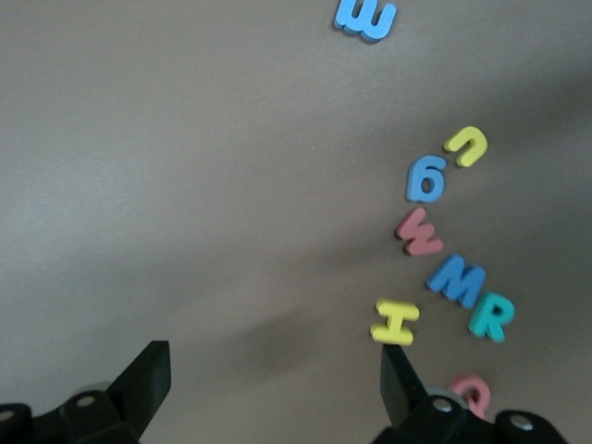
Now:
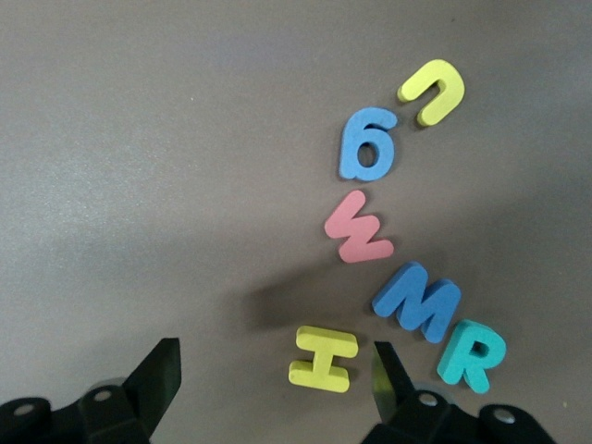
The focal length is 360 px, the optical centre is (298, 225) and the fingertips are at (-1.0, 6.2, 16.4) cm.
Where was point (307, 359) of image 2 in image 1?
[383, 322]
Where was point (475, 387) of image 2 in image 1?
[495, 338]
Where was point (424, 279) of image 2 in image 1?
[462, 266]
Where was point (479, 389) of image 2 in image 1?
[497, 340]
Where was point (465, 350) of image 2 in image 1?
[488, 312]
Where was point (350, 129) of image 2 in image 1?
[416, 170]
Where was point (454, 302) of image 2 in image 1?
[481, 280]
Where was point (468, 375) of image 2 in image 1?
[490, 330]
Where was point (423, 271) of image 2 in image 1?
[461, 260]
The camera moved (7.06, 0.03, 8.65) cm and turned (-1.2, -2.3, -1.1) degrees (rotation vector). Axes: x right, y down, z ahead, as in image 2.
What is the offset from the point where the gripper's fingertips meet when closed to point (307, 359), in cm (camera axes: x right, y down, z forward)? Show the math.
Same point in image 1: (383, 322)
Lens distortion: small
Without the rotation = (383, 322) rotated by (1.2, 2.3, 1.1) degrees = (396, 317)
Parallax in x = 396 - 307 = 89 px
Pixels from centre = 396 - 298 = 98 px
Depth = (focal length * move right - pixels from centre * move ahead) / parallax = (360 * 7.06 - 98 * 8.65) / 89 = (2541.6 - 847.7) / 89 = 1693.9 / 89 = 19.0 cm
Right of the camera = (x - centre x) * depth / focal length = (307 - 298) * 19.0 / 360 = 0.5 cm
Down from the camera = (y - centre y) * depth / focal length = (359 - 225) * 19.0 / 360 = 7.1 cm
Offset = (right, down, depth) - fingertips = (0.5, 7.1, 19.0) - (-1.0, 6.2, 16.4) = (1.5, 0.9, 2.6) cm
Is that point where the fingertips would close? no
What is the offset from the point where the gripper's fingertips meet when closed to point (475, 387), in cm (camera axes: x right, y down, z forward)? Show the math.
Same point in image 1: (495, 338)
Lens distortion: small
Without the rotation = (495, 338) rotated by (1.2, 2.3, 1.1) degrees = (511, 336)
Parallax in y = 336 - 387 = -51 px
Pixels from centre = 336 - 225 = 111 px
Depth = (focal length * move down - pixels from centre * move ahead) / parallax = (360 * 0.03 - 111 * 8.65) / (-51) = (10.8 - 960.15) / (-51) = -949.35 / (-51) = 18.6 cm
Right of the camera ~ 9.3 cm
Down from the camera ~ 8.4 cm
Offset = (right, down, depth) - fingertips = (9.3, 8.4, 18.6) - (-1.0, 6.2, 16.4) = (10.3, 2.2, 2.2) cm
Is that point where the fingertips would close? no
